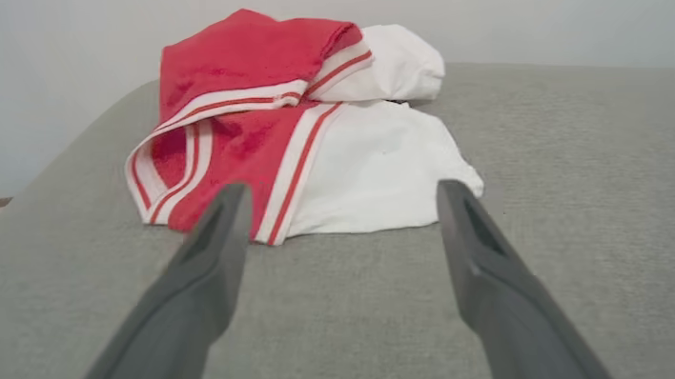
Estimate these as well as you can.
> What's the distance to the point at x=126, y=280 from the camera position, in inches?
11 inches
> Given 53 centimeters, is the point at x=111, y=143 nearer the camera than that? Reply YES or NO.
YES
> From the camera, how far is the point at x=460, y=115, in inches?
14 inches
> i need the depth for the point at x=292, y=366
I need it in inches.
9 inches
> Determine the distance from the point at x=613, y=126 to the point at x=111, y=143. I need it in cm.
39 centimeters
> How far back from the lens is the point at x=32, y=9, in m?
0.60 meters
